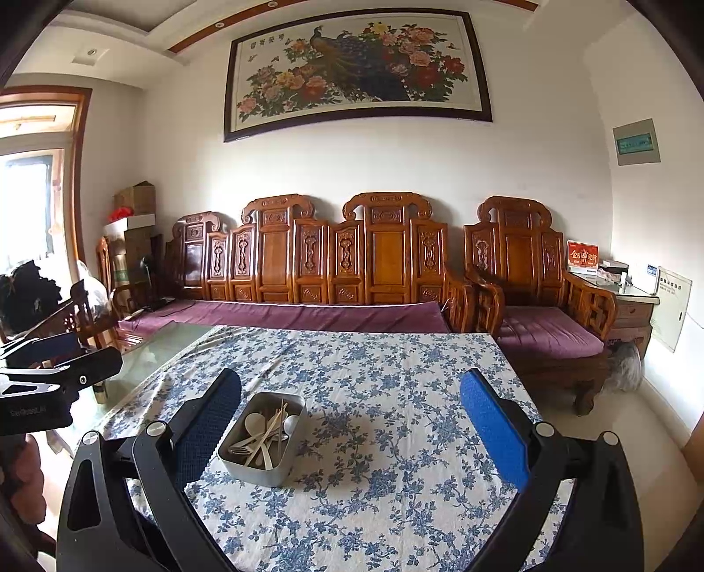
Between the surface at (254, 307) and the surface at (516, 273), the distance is 1.6m.
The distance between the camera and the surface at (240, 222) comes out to 1.7m.
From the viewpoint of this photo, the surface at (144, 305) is 1.6m away.
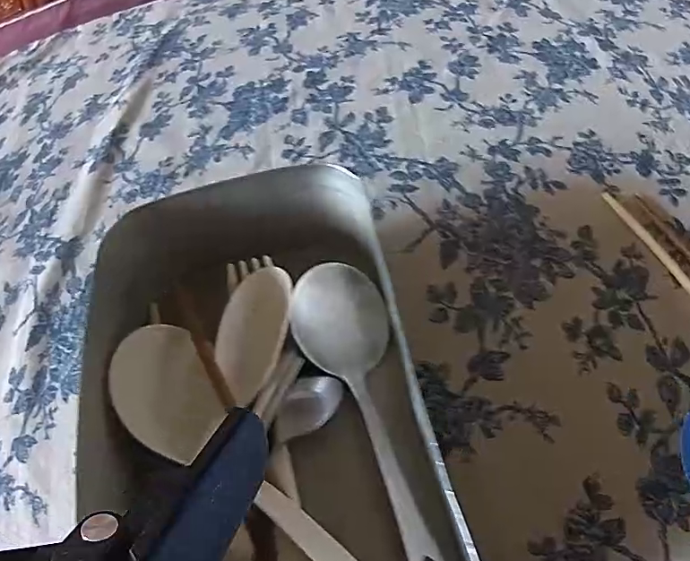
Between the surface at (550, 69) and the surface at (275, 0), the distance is 0.3m.
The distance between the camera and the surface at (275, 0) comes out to 0.5m.
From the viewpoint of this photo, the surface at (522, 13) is 0.4m away.
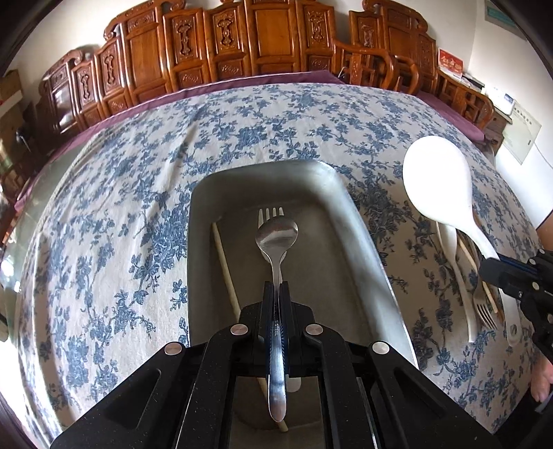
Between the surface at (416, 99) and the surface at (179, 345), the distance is 0.8m.
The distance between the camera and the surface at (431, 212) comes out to 0.1m.
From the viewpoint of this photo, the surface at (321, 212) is 0.2m away.
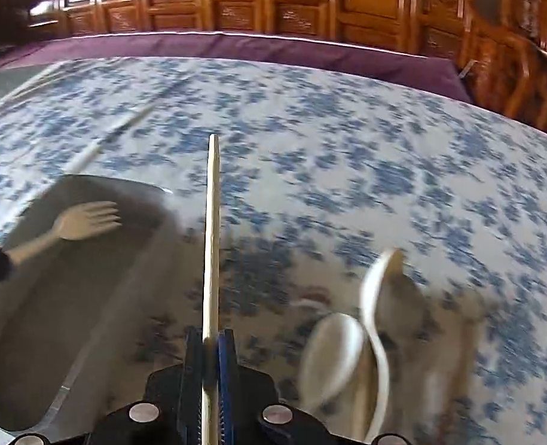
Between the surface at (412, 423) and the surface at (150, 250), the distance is 0.2m.
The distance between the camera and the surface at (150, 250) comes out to 0.2m.
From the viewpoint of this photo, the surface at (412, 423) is 0.2m away.
